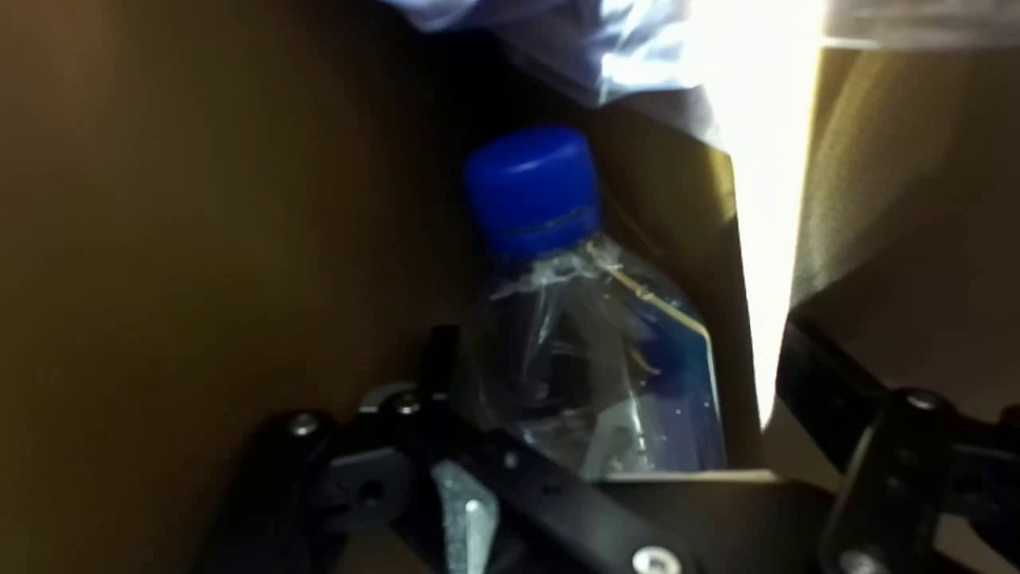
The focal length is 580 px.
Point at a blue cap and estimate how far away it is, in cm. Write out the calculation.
Location: (535, 191)
Opposite edges: (471, 210), (594, 172)
Span in pixels = √((594 − 471)² + (210 − 172)²) = 129 px
Real span ≈ 3.1 cm
Depth = focal length × real span ÷ span in pixels = 580 × 3.1 ÷ 129 = 13.9 cm
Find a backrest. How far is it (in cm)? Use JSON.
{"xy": [199, 263], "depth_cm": 9.8}
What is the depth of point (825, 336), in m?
0.15
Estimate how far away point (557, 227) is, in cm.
13.9
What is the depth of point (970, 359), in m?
0.14
